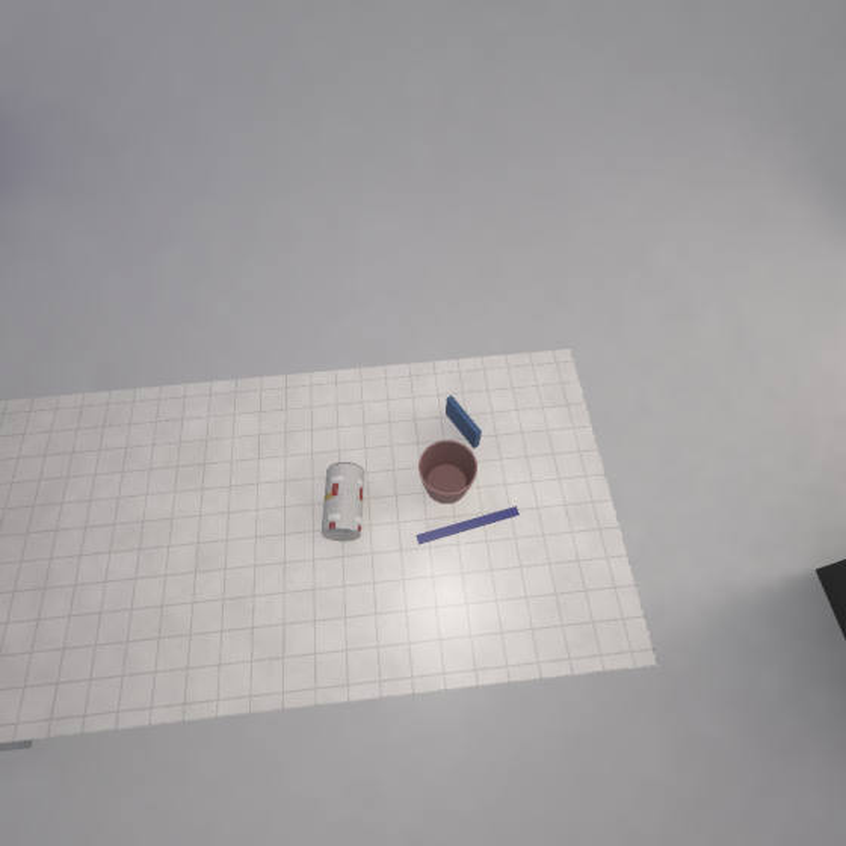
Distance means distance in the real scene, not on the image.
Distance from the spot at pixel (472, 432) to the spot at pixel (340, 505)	10 inches
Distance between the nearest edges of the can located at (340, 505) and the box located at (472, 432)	8 inches
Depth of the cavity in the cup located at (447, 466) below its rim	3 inches
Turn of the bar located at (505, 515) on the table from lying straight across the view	16 degrees
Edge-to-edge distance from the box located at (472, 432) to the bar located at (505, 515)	5 inches
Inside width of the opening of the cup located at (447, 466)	4 inches
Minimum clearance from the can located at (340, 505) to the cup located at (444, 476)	4 inches
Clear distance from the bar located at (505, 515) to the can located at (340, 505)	4 inches
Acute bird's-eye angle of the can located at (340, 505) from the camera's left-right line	90 degrees
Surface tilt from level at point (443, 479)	0 degrees
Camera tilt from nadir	27 degrees
